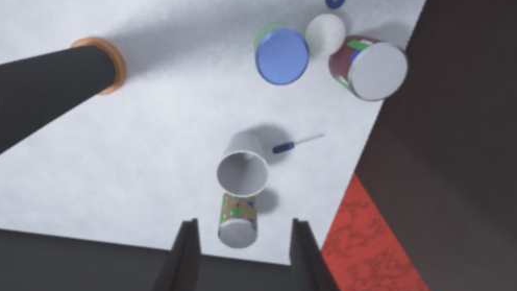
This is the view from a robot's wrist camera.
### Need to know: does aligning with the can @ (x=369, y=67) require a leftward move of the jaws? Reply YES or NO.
NO

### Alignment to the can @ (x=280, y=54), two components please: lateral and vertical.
4.3 cm right / 2.5 cm up

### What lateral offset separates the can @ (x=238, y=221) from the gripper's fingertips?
0.9 cm left

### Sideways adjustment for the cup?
0.2 cm left

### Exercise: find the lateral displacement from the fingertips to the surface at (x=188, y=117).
10.3 cm left

